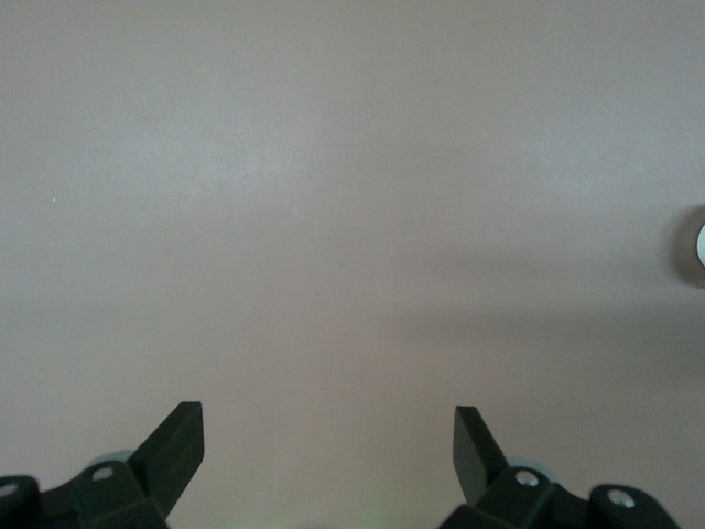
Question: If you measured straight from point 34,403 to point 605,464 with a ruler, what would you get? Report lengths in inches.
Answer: 34.4 inches

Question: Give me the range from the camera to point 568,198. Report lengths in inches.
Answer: 23.2 inches

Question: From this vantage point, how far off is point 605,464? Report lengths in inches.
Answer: 25.1 inches

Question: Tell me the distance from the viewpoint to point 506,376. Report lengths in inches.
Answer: 24.6 inches

